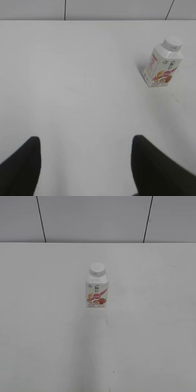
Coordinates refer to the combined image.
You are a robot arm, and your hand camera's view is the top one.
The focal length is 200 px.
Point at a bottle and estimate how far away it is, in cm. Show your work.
Pixel: (161, 67)
Opposite edges: (151, 86), (176, 37)
Apparent size = sqrt((176 - 151)^2 + (86 - 37)^2) = 55 px
Actual size ≈ 12.3 cm
Distance from the camera = focal length * actual size / apparent size = 200 * 12.3 / 55 = 44.7 cm
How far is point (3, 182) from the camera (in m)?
0.072
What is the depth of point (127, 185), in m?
0.331
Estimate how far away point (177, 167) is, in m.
0.081
